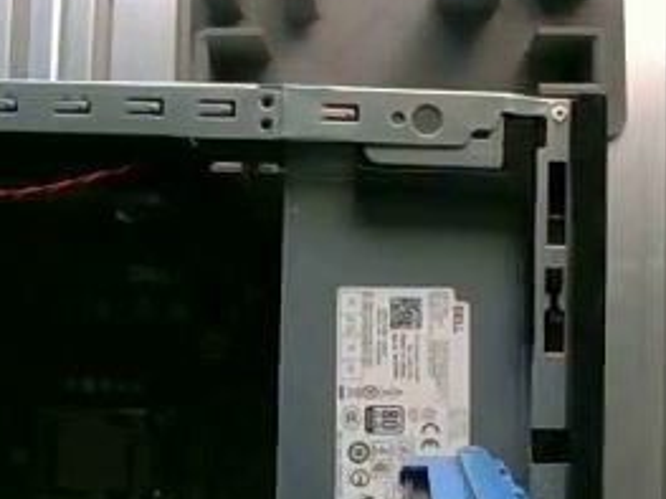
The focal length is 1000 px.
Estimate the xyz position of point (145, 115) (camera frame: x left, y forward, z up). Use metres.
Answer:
(0.056, 0.316, 0.040)

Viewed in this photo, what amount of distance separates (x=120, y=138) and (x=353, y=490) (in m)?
0.130

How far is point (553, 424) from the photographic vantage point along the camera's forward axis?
30.3 centimetres

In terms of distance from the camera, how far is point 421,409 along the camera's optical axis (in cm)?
31.4

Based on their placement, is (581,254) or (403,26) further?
(403,26)

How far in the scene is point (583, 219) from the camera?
0.308m

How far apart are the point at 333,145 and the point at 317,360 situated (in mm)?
68

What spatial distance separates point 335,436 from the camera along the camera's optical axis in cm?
31.5

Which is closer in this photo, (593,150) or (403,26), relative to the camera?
(593,150)

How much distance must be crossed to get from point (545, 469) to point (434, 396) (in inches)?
1.65

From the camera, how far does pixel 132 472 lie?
0.451m

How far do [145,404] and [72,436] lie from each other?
3.5cm

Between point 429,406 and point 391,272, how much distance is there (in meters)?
0.044

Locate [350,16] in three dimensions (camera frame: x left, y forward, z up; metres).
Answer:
(-0.009, 0.490, 0.110)

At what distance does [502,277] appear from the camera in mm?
317

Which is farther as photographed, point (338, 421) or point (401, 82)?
point (401, 82)

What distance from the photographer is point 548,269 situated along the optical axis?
307 millimetres

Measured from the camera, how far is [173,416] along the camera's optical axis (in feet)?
1.492

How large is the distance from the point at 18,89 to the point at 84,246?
0.520ft

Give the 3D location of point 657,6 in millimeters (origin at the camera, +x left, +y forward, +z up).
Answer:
(-160, 491, 120)

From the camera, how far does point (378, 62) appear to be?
0.486m
